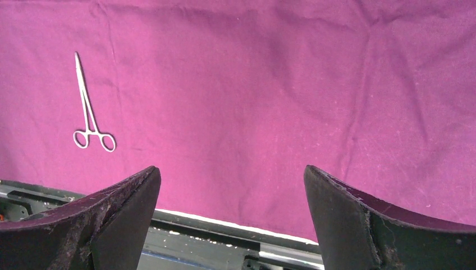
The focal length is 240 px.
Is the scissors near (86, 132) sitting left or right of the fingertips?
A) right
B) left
B
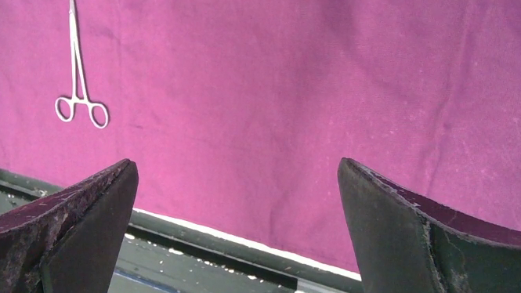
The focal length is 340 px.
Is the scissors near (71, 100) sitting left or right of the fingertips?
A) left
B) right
A
